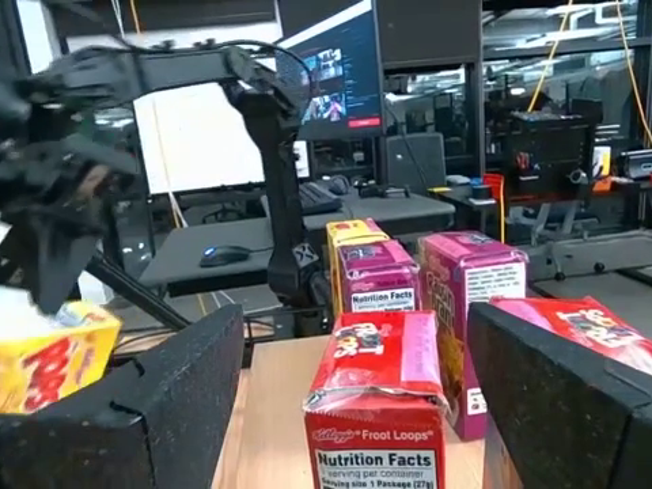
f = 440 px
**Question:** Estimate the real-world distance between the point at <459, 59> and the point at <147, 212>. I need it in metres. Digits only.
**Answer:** 2.61

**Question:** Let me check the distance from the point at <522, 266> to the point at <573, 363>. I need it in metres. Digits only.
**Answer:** 0.20

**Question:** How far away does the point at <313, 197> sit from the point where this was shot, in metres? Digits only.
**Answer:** 1.24

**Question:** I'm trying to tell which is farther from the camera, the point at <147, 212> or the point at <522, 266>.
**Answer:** point at <147, 212>

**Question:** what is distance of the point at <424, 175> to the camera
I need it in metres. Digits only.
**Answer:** 3.43

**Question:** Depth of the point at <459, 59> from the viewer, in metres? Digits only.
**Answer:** 3.22

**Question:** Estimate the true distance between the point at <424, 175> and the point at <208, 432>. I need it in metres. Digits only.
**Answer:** 3.48

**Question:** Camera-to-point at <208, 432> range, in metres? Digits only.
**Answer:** 0.08

